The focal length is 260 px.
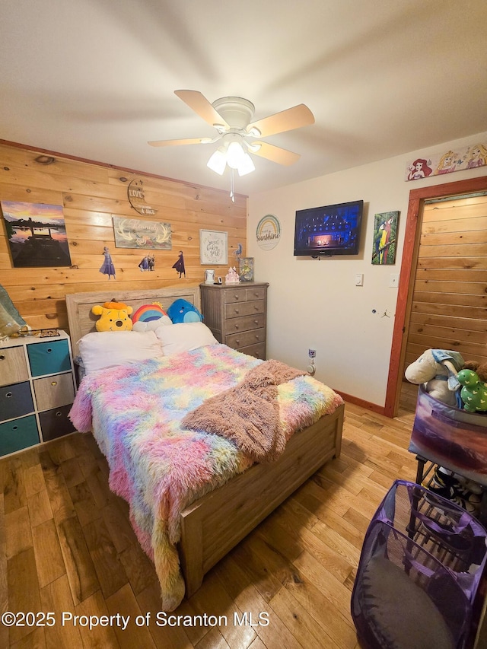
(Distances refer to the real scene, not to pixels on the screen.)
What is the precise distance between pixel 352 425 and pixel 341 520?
1.03 m

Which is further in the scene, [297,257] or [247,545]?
[297,257]

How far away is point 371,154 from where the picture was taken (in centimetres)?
218

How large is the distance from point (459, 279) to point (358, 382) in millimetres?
1636

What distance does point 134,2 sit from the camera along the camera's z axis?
0.92 metres

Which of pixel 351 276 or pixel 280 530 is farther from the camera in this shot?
pixel 351 276

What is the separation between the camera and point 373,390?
103 inches

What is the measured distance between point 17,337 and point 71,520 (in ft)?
4.52

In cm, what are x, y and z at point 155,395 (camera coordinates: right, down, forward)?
(-57, 46, 171)

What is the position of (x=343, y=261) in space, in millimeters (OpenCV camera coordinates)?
(1002, -633, 2645)

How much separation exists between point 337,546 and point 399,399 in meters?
1.83

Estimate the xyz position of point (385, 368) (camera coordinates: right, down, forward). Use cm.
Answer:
(135, 42, 251)

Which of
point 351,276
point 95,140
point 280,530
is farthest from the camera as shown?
point 351,276

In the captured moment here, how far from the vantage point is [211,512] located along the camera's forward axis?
3.80ft

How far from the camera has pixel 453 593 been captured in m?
0.86

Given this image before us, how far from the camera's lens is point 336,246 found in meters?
2.59

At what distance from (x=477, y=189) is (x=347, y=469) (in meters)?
2.20

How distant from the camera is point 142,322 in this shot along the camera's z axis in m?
2.56

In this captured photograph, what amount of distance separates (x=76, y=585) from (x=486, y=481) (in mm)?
1798

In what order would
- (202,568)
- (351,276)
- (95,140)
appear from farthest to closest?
1. (351,276)
2. (95,140)
3. (202,568)

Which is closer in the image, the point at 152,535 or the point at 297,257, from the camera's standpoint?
the point at 152,535

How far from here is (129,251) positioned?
2652mm

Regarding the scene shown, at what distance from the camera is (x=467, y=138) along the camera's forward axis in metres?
1.87
